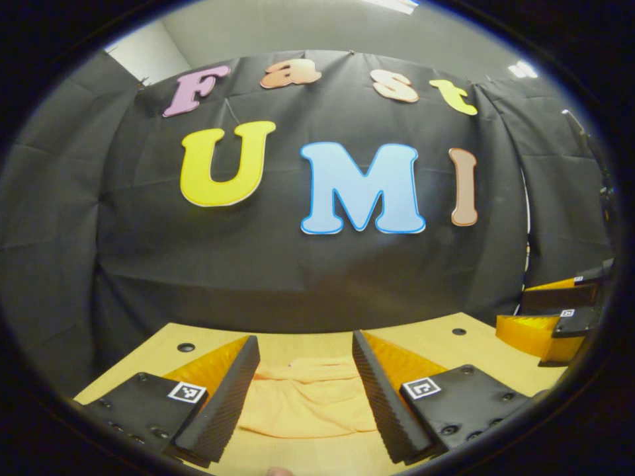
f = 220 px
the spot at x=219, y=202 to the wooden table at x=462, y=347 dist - 0.950 metres.
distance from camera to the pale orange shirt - 0.319 metres.
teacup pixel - Teacup not visible.
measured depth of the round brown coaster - Not in the image.
